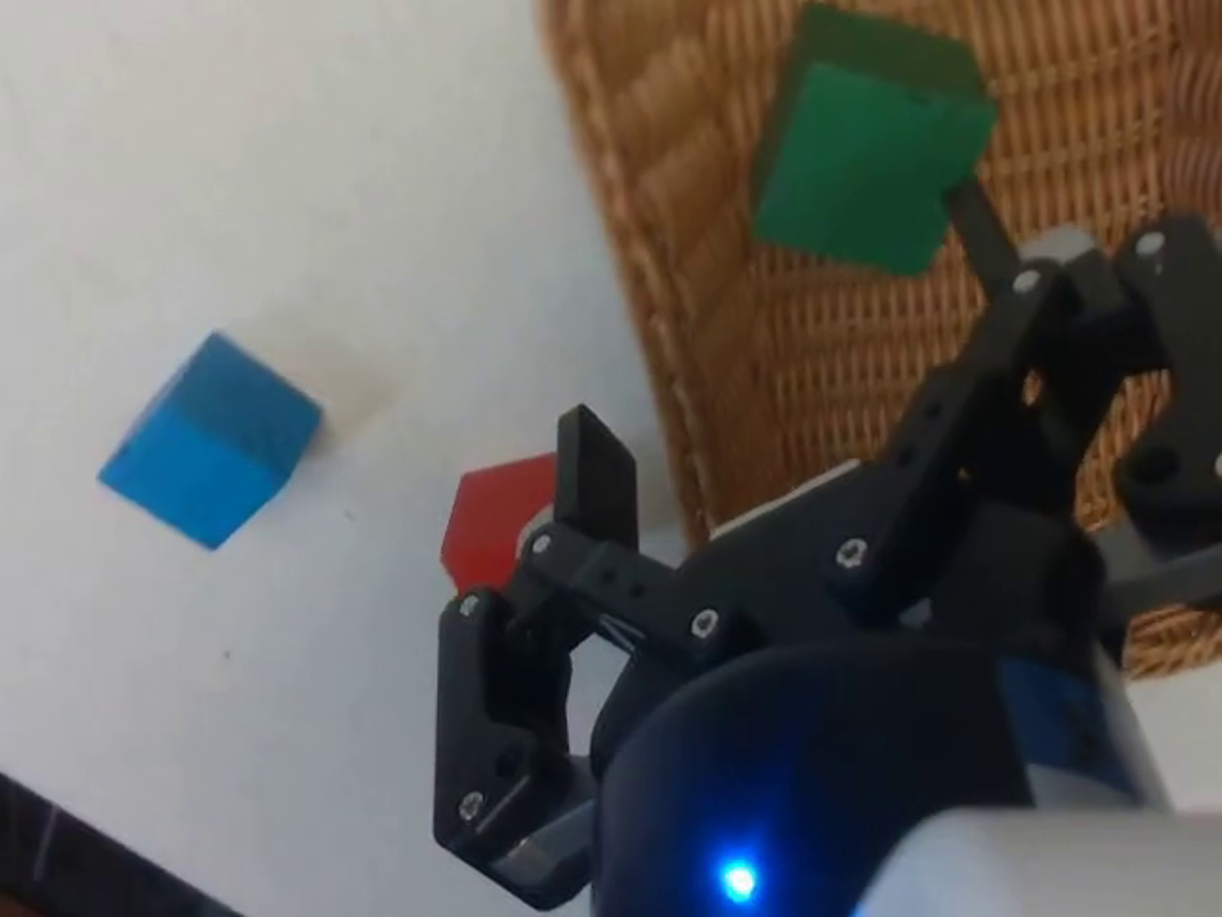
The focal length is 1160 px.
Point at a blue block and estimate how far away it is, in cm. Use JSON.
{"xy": [222, 434], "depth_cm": 40.4}
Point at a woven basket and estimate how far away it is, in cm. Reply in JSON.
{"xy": [787, 358], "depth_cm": 40.3}
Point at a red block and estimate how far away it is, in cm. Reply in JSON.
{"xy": [503, 501], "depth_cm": 44.1}
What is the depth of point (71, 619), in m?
0.539
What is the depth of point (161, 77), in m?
0.373
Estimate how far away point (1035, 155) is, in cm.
35.0
